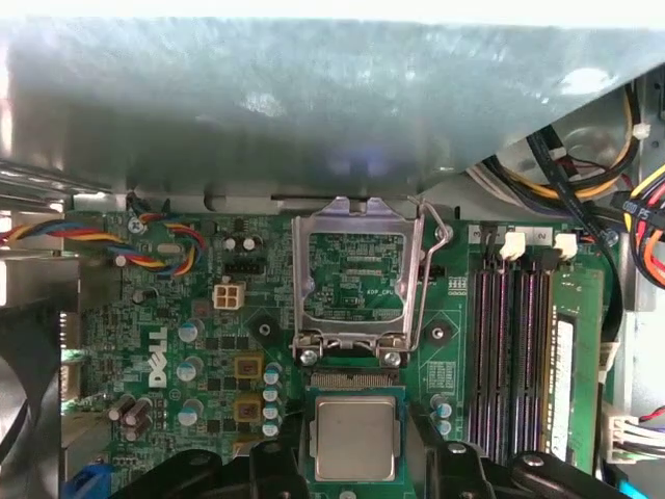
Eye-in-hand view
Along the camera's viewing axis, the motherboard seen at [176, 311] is 17.8 cm out.
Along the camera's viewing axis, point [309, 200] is 18.4 cm out.
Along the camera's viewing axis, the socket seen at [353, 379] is 17.6 cm out.
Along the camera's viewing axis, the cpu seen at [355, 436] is 15.2 cm out.
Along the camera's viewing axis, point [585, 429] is 14.7 cm out.
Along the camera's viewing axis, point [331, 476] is 15.4 cm out.
